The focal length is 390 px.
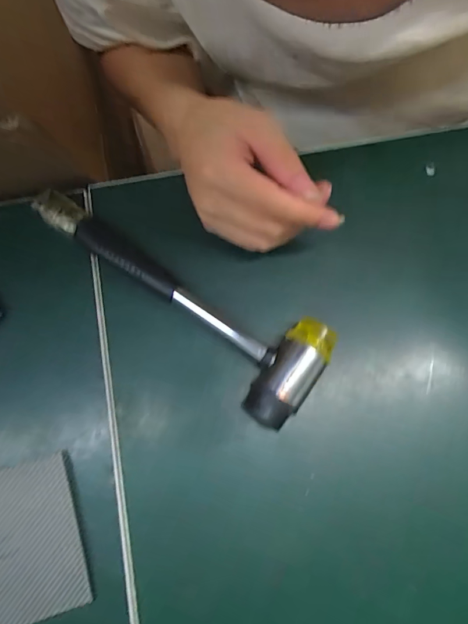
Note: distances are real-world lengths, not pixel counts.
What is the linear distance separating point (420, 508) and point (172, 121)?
0.37 meters

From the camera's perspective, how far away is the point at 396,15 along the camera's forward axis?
254mm

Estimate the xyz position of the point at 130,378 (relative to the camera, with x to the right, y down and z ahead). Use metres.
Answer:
(-0.078, 0.050, 0.294)

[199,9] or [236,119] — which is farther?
[199,9]

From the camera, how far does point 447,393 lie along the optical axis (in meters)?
0.39

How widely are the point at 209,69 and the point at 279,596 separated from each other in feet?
1.59

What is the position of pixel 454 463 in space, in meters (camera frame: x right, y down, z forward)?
(0.195, 0.134, 0.345)

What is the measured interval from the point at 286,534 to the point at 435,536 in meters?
0.12

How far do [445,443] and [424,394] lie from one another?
0.161 ft

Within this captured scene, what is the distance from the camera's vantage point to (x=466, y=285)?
1.364ft

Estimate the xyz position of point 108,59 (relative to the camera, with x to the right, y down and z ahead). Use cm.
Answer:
(-12.5, -25.2, 39.0)

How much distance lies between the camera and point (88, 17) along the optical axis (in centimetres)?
37.6

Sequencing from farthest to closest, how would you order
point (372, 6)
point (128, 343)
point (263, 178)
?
point (128, 343), point (263, 178), point (372, 6)

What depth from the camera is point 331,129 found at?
45.5 centimetres

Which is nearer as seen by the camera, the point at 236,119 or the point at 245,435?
the point at 236,119

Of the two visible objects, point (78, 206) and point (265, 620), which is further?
point (78, 206)

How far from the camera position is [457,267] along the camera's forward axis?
16.62 inches

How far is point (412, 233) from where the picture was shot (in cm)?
44.1

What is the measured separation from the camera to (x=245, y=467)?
30.8cm

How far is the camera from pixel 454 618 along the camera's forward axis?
27.4cm

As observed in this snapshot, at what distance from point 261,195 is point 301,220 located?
0.03 meters

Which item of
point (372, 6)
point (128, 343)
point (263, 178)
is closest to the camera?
point (372, 6)

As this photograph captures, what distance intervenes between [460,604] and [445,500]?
0.07 meters
